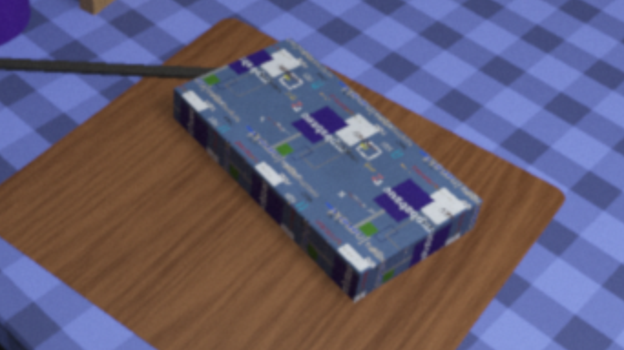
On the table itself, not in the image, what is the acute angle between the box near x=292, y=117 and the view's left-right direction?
approx. 50 degrees

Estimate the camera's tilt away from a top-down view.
approx. 44 degrees

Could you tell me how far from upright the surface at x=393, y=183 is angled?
approx. 90 degrees

